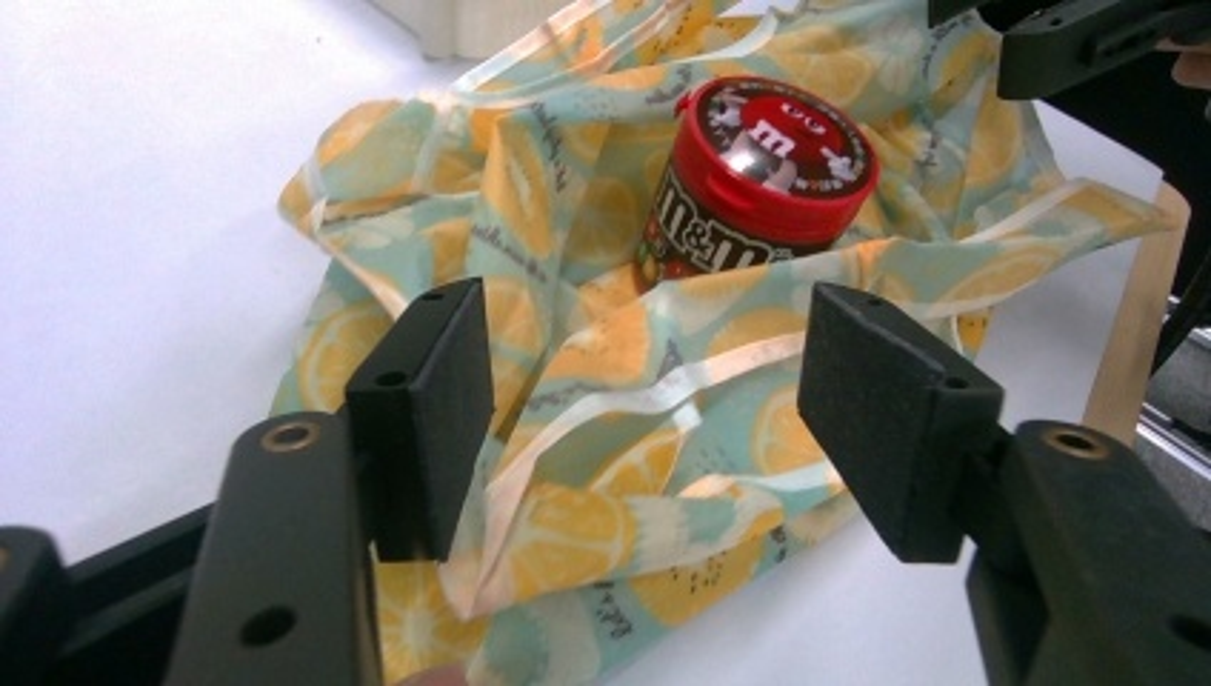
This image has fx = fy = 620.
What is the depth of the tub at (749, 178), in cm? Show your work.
Physical size ≈ 5.9 cm
Edge pixels: (669, 165), (855, 211)
Apparent size = sqrt((855 - 669)^2 + (211 - 165)^2) = 192 px
Distance from the camera = focal length * physical size / apparent size = 620 * 5.9 / 192 = 19.1 cm
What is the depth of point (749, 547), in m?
0.182
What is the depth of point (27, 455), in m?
0.165
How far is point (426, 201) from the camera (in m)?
0.194
